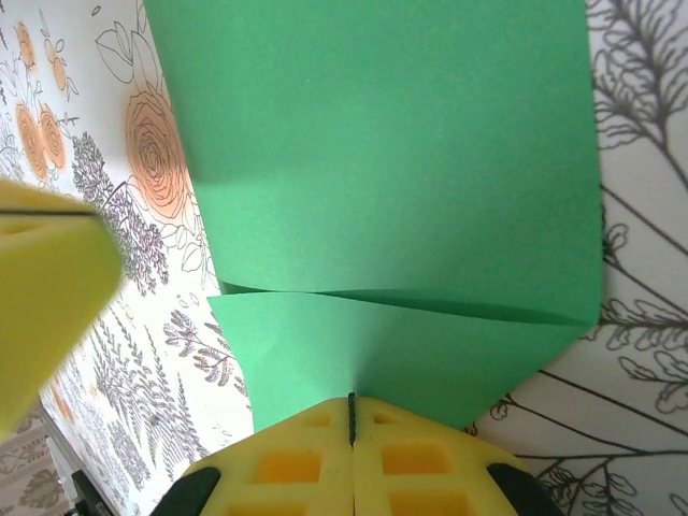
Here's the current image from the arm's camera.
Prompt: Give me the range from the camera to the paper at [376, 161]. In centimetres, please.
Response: 7.2

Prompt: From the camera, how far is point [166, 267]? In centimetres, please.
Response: 14.7

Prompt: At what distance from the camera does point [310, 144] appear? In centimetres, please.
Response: 8.1

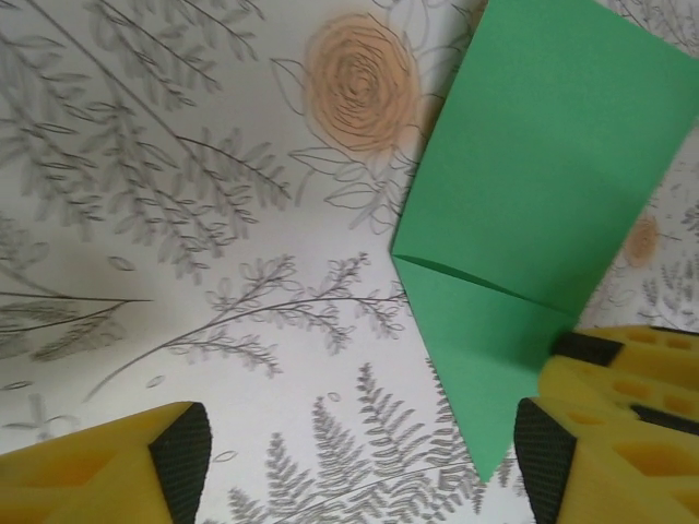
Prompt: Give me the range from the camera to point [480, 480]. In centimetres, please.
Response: 19.9

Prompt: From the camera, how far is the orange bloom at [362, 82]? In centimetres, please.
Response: 12.8

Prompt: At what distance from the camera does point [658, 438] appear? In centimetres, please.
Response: 7.0

